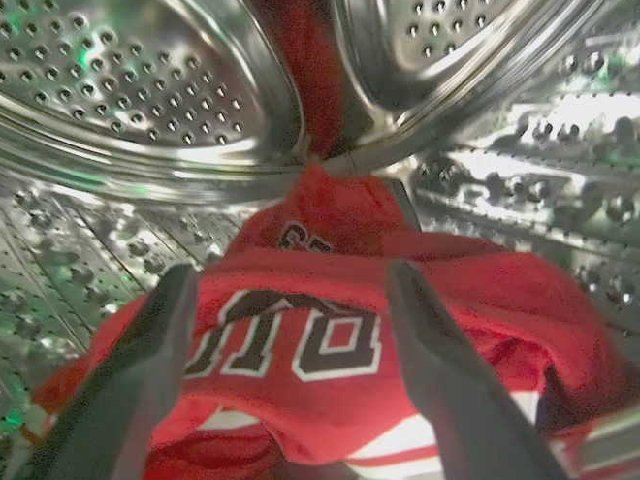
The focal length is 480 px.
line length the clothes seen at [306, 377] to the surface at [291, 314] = 2.3 cm
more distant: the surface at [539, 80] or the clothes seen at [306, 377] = The surface at [539, 80]
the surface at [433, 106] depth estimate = 36.6 cm
